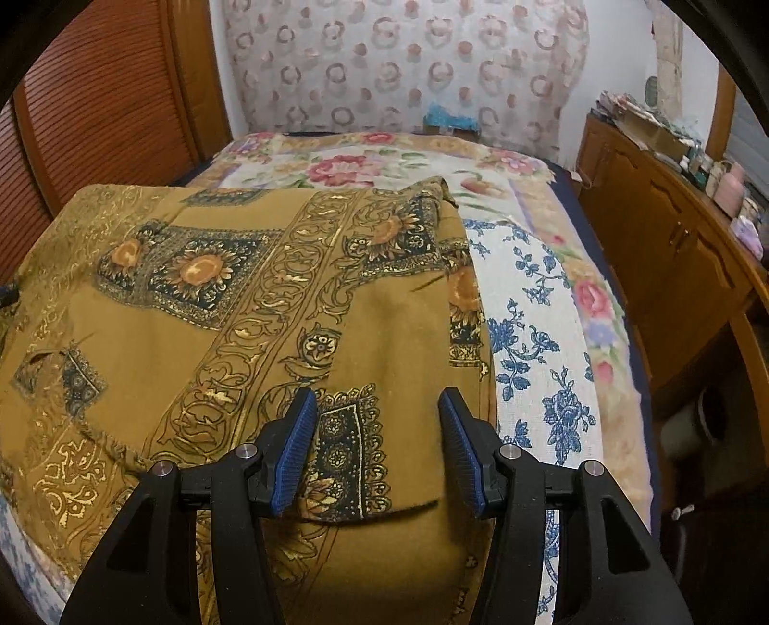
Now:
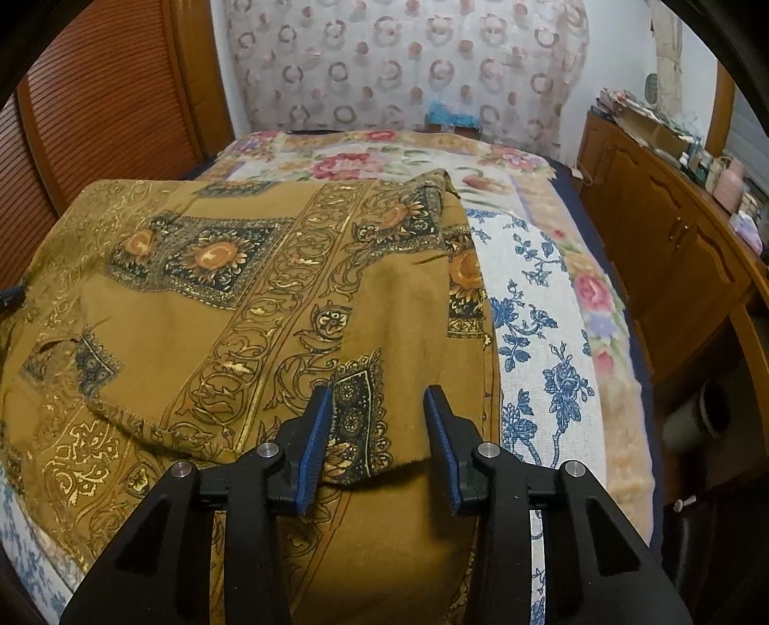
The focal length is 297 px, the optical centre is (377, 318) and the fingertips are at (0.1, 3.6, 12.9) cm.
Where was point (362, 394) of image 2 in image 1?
[350, 429]
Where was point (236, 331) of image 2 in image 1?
[219, 354]
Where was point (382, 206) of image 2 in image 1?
[375, 217]
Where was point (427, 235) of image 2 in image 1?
[423, 254]
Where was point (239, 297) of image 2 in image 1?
[223, 316]
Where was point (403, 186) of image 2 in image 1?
[398, 195]
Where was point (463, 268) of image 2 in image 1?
[460, 288]
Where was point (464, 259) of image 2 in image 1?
[461, 277]
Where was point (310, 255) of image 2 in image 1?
[298, 271]
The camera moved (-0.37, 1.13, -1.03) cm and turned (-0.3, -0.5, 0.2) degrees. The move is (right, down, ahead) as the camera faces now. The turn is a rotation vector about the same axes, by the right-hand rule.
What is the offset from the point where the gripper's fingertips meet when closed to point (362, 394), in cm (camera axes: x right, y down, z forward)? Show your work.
Match in image 1: (350, 429)
Lens distortion: too large to triangulate
Depth by eye ≈ 12.2 cm
Right of the camera = (x − centre x) × depth ÷ focal length = (362 − 377) × 12.2 ÷ 297 = -0.6 cm
Down from the camera = (y − centre y) × depth ÷ focal length = (394 − 318) × 12.2 ÷ 297 = 3.1 cm
Offset = (right, down, depth) − fingertips = (-0.6, 3.1, 12.2) − (0.1, 3.6, 12.9) = (-0.7, -0.5, -0.7) cm
If I closed now, would that point be between the fingertips? yes
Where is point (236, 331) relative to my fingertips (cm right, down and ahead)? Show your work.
Match in image 1: (219, 354)
Lens distortion: too large to triangulate
Depth by eye ≈ 14.8 cm
Right of the camera ≈ -7.6 cm
Down from the camera ≈ 0.7 cm
Offset = (right, down, depth) − fingertips = (-7.6, 0.7, 14.8) − (0.1, 3.6, 12.9) = (-7.7, -2.9, 1.9) cm
If I closed now, would that point be between the fingertips? no
